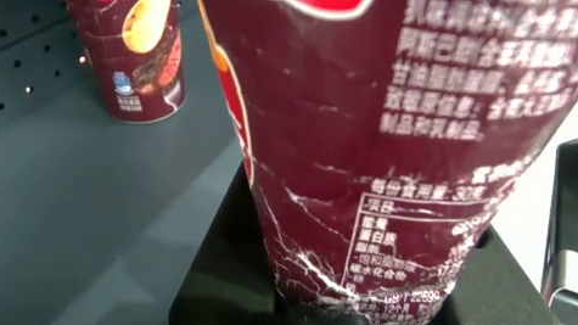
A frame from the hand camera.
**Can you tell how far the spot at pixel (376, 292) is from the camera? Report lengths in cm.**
Roughly 6.6 cm.

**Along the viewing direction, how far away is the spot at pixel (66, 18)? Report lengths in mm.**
I'd say 318 mm.

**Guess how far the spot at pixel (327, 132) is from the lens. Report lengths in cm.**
I'd say 4.7 cm.

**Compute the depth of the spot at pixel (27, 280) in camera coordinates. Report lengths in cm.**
23.8 cm, roughly.

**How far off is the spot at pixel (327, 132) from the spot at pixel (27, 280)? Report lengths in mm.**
My estimate is 257 mm.

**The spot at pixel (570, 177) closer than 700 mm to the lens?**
yes

